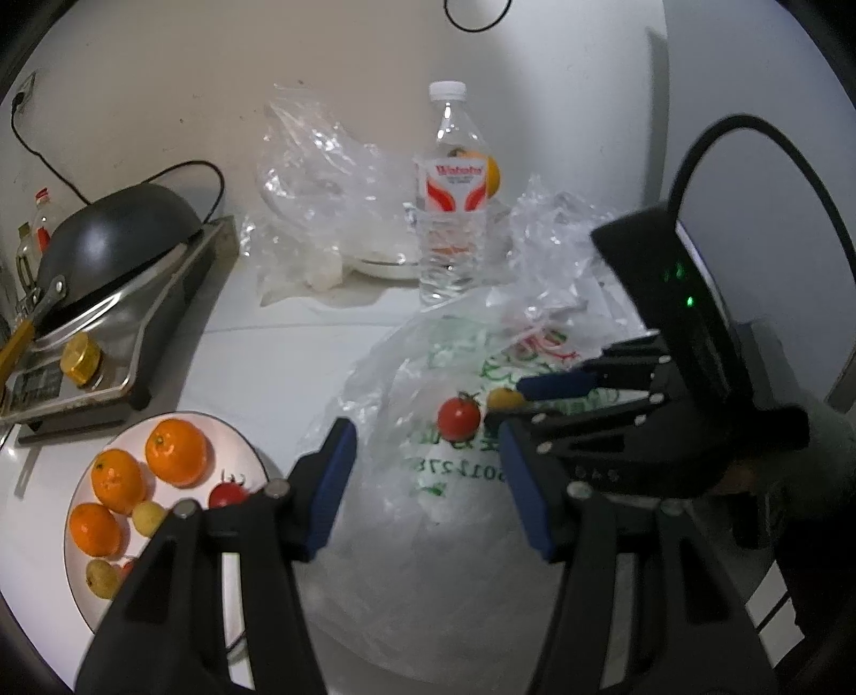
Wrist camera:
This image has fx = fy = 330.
The span of the small red tomato near (459, 418) from edge to edge is 2.8 cm.
A string stretched from the white plate near (233, 457) to the small red tomato near (459, 418) would measure 14.1 cm.
